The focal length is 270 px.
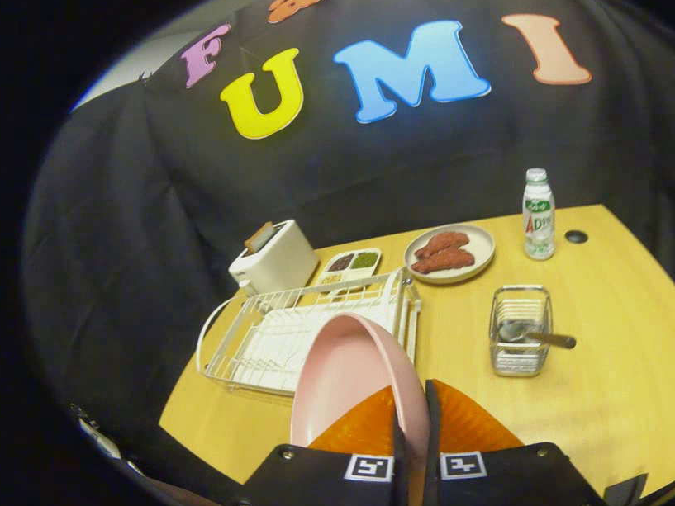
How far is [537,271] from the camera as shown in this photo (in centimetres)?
39.5

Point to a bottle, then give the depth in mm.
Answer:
[539,215], 366 mm

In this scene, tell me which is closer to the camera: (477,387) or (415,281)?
(477,387)

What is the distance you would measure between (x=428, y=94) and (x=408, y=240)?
0.451m

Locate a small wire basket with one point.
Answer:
(520, 331)

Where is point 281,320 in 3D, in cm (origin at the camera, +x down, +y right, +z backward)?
(17.0, -13.5, -59.5)

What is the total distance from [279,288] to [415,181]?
0.458m

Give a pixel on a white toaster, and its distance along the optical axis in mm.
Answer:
(274, 257), 633 mm

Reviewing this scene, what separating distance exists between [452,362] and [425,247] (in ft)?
1.122

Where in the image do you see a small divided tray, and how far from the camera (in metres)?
(351, 264), 0.678 metres

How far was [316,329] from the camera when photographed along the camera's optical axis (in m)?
0.511

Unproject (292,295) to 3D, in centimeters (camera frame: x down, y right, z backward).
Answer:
(10.8, -10.9, -61.9)

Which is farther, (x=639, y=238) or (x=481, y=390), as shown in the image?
(x=639, y=238)

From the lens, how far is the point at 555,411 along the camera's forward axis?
17.5 cm

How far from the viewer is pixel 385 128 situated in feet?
2.028

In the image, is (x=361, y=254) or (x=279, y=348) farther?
(x=361, y=254)

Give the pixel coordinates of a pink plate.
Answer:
(344, 373)

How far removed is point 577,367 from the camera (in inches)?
8.03

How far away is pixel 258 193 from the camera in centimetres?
86.1

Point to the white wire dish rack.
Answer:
[270, 340]

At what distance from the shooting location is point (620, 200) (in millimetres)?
427

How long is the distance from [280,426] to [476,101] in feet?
2.761

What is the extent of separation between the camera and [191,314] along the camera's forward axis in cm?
92.2
